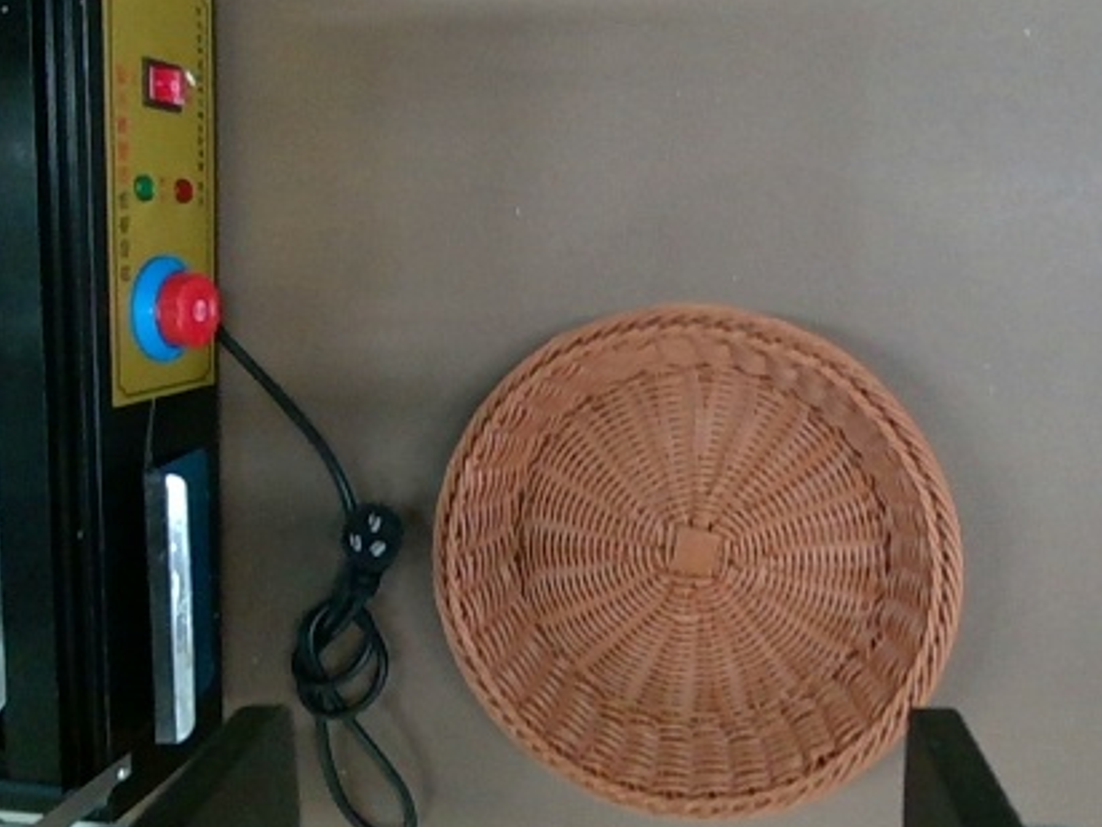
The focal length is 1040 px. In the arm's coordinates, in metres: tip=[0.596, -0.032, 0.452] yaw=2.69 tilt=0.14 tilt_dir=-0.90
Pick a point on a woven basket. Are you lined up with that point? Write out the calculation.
Woven basket: at (699, 560)
Going straight down, the gripper lands at: (756, 399)
Error right in the picture ≈ -0.035 m
Error up in the picture ≈ -0.096 m
Picture right, in the arm's axes = (cos(yaw), sin(yaw)) = (cos(2.69), sin(2.69)) = (-0.900, 0.436)
Picture up, in the arm's axes = (-sin(yaw), cos(yaw)) = (-0.436, -0.900)
Move = error right × picture right + error up × picture up = -0.035 × (-0.900, 0.436) + (-0.096) × (-0.436, -0.900) = (0.073, 0.071) m
Goal = tip + move = (0.596, -0.032) + (0.073, 0.071) = (0.669, 0.039) m
Distance to move = √(0.073² + 0.071²) = 0.102 m
Lined up (within 0.02 m)? 0.102 ≥ 0.02, so no
